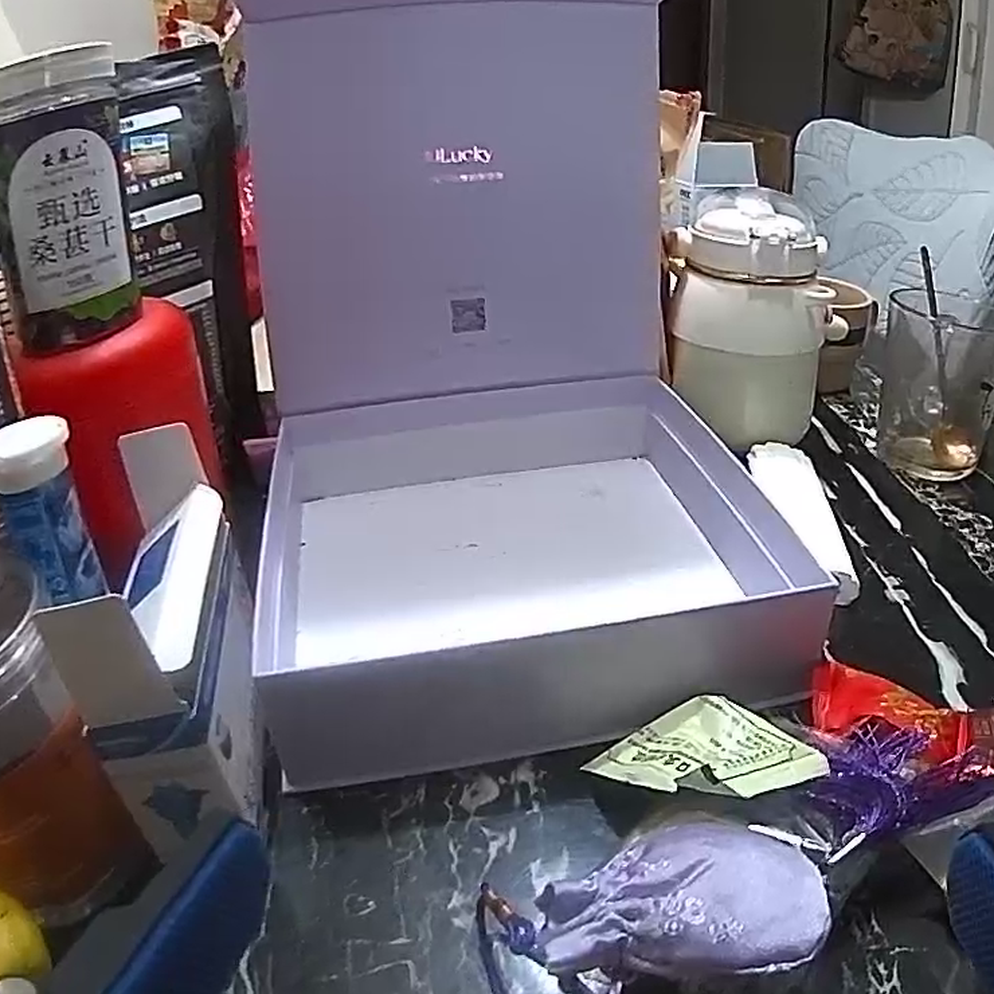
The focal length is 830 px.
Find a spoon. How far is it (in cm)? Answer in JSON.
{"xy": [947, 388], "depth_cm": 46.3}
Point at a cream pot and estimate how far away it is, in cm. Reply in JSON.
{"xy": [752, 335], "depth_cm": 45.4}
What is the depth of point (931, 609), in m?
0.393
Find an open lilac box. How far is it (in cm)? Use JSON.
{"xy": [537, 603], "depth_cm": 38.3}
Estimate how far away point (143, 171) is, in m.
0.335
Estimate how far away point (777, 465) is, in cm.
46.2
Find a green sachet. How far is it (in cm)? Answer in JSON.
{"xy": [712, 744], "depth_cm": 28.1}
